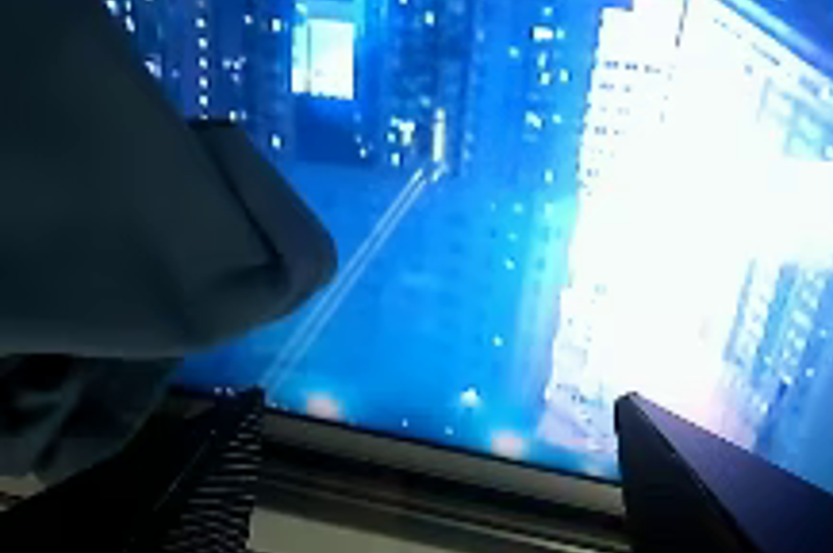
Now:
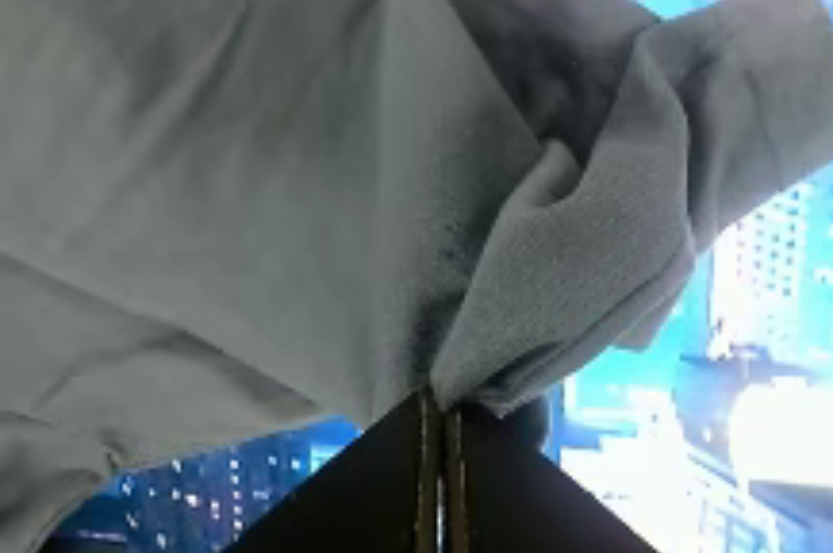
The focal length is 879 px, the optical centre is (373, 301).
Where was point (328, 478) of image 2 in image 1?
on the gripper
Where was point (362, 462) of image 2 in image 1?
on the gripper
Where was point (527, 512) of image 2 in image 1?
on the gripper
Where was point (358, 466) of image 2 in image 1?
on the gripper
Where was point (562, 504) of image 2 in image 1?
on the gripper
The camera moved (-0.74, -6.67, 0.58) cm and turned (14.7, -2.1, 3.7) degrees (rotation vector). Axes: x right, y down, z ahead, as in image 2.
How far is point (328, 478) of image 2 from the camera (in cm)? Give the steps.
Same point in image 1: it moves with the camera, so can't triangulate
Depth by eye: about 13.1 cm
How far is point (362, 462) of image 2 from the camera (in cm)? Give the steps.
Same point in image 1: it moves with the camera, so can't triangulate
Depth by eye: about 13.3 cm
